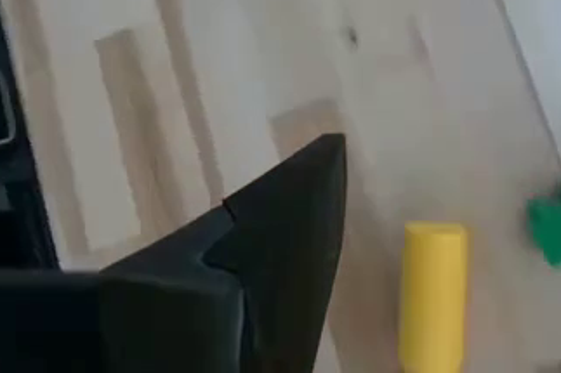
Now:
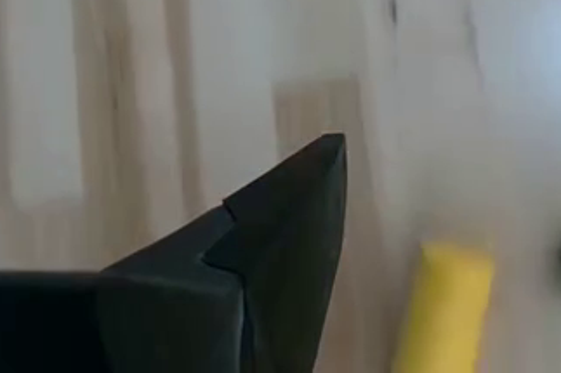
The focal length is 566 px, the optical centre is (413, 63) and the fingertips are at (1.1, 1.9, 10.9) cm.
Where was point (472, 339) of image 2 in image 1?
[460, 299]
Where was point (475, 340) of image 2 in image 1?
[461, 300]
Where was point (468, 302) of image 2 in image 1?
[445, 267]
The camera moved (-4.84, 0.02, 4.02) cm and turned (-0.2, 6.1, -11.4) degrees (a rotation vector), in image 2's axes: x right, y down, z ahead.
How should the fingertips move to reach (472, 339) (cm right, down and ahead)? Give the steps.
Match in image 1: (460, 299)
Lens distortion: small
Without the rotation = (460, 299) rotated by (0.2, -6.1, 11.4) degrees = (353, 296)
Parallax in x = 353 - 472 = -119 px
Pixels from centre = 353 - 413 = -60 px
Depth = (focal length · move right - pixels from centre · move ahead) / parallax = (566 · (-4.84) - (-60) · 4.02) / (-119) = (-2739.44 - (-241.2)) / (-119) = -2498.24 / (-119) = 21.0 cm
Right of the camera = (x - centre x) · depth / focal length = (472 - 413) · 21.0 / 566 = 2.2 cm
Down from the camera = (y - centre y) · depth / focal length = (339 - 63) · 21.0 / 566 = 10.2 cm
Offset = (right, down, depth) - fingertips = (2.2, 10.2, 21.0) - (1.1, 1.9, 10.9) = (1.1, 8.3, 10.1) cm
If I closed now, would that point be between the fingertips? no
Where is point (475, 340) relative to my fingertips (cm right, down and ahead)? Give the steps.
Match in image 1: (461, 300)
Lens distortion: small
Without the rotation = (461, 300) rotated by (0.2, -6.1, 11.4) degrees = (353, 297)
Parallax in x = 353 - 475 = -122 px
Pixels from centre = 353 - 413 = -60 px
Depth = (focal length · move right - pixels from centre · move ahead) / parallax = (566 · (-4.84) - (-60) · 4.02) / (-122) = (-2739.44 - (-241.2)) / (-122) = -2498.24 / (-122) = 20.5 cm
Right of the camera = (x - centre x) · depth / focal length = (475 - 413) · 20.5 / 566 = 2.2 cm
Down from the camera = (y - centre y) · depth / focal length = (340 - 63) · 20.5 / 566 = 10.0 cm
Offset = (right, down, depth) - fingertips = (2.2, 10.0, 20.5) - (1.1, 1.9, 10.9) = (1.1, 8.1, 9.6) cm
If I closed now, would that point be between the fingertips? no
